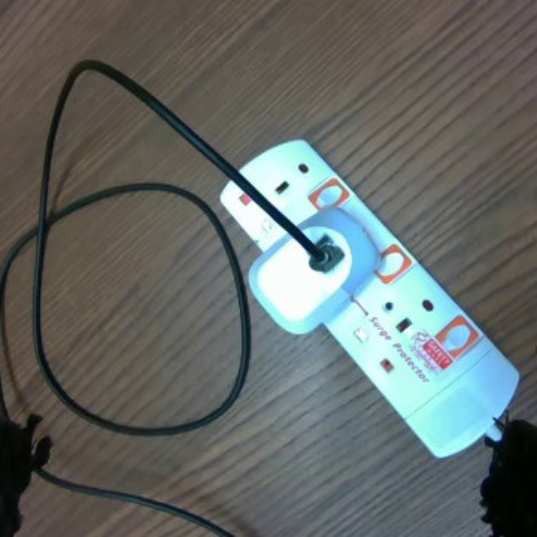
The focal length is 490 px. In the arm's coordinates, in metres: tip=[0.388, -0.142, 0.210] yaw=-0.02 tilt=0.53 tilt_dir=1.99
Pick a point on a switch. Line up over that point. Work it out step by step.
Switch: at (393, 264)
Where the gripper would land: (346, 342)
Error right in the image ≈ 0.026 m
Error up in the image ≈ 0.045 m
Image right, in the arm's axes = (cos(yaw), sin(yaw)) = (cos(-0.02), sin(-0.02)) = (1.000, -0.020)
Image up, in the arm's axes = (-sin(yaw), cos(yaw)) = (0.020, 1.000)
Move = error right · image right + error up · image up = 0.026 · (1.000, -0.020) + 0.045 · (0.020, 1.000) = (0.027, 0.044) m
Target = tip + move = (0.388, -0.142) + (0.027, 0.044) = (0.415, -0.098) m
Length of the move = √(0.027² + 0.044²) = 0.052 m
Already lined up (within 0.02 m)? 0.052 ≥ 0.02, so no
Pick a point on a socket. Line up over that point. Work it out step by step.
Socket: at (427, 379)
Where the gripper would land: (346, 342)
Error right in the image ≈ 0.044 m
Error up in the image ≈ -0.019 m
Image right, in the arm's axes = (cos(yaw), sin(yaw)) = (cos(-0.02), sin(-0.02)) = (1.000, -0.020)
Image up, in the arm's axes = (-sin(yaw), cos(yaw)) = (0.020, 1.000)
Move = error right · image right + error up · image up = 0.044 · (1.000, -0.020) + (-0.019) · (0.020, 1.000) = (0.044, -0.020) m
Target = tip + move = (0.388, -0.142) + (0.044, -0.020) = (0.432, -0.162) m
Length of the move = √(0.044² + (-0.020)²) = 0.048 m
Already lined up (within 0.02 m)? 0.048 ≥ 0.02, so no
